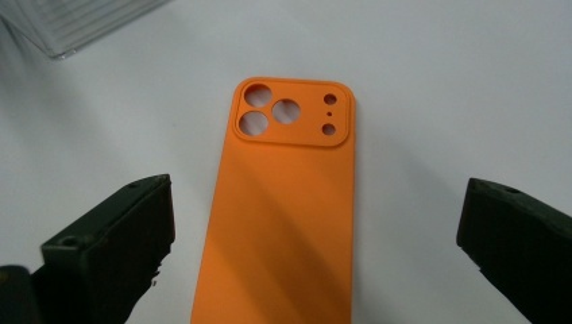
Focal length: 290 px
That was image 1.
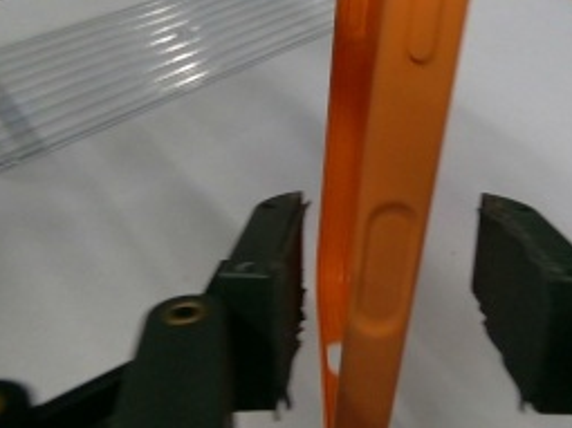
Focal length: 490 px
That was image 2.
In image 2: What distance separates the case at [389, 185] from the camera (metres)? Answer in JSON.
{"value_m": 0.059}
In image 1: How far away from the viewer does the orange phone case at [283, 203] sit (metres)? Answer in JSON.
{"value_m": 0.154}
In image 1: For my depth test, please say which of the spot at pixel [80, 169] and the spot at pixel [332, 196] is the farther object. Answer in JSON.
{"value": "spot at pixel [80, 169]"}
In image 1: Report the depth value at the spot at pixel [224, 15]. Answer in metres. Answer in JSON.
{"value_m": 0.222}
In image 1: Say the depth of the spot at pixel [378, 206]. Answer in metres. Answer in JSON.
{"value_m": 0.163}
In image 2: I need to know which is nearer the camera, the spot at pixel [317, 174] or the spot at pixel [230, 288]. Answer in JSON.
{"value": "spot at pixel [230, 288]"}
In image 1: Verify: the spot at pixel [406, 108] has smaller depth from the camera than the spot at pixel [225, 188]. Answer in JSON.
{"value": false}
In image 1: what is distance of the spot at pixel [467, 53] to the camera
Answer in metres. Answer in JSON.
{"value_m": 0.200}
